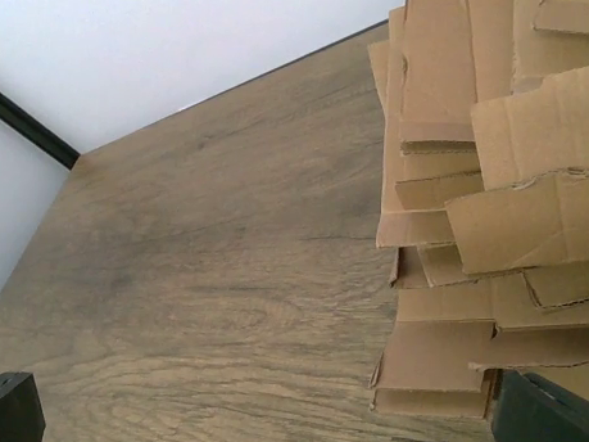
Q: Which lies at the greater depth: pixel (506, 49) or pixel (277, 172)? Answer in a sentence.
A: In this photo, of pixel (506, 49) and pixel (277, 172), the more distant one is pixel (277, 172).
Q: What's the distance from my viewpoint to pixel (394, 72)? Tell me briefly.
A: The camera's distance to pixel (394, 72) comes out to 38.9 cm.
Q: How far is pixel (250, 373) from me, looking through this camera? Tell me briefly.
A: Measured from the camera, pixel (250, 373) is 36.0 cm away.
Q: Tell me the distance between pixel (44, 144) and pixel (139, 404). Answer in a sentence.
A: The segment joining pixel (44, 144) and pixel (139, 404) has a length of 65.0 cm.
Q: Which object lies further away from the lens, pixel (507, 63) or pixel (139, 404)? Answer in a sentence.
A: From the camera's viewpoint, the farther of pixel (507, 63) and pixel (139, 404) is pixel (139, 404).
Q: Estimate the camera's range to pixel (44, 144). Tell me briefly.
A: The camera is separated from pixel (44, 144) by 88.8 cm.
Q: What's the straight distance from pixel (250, 373) over to pixel (507, 63)? Tell me briefly.
A: As the crow flies, pixel (250, 373) to pixel (507, 63) is 27.0 cm.
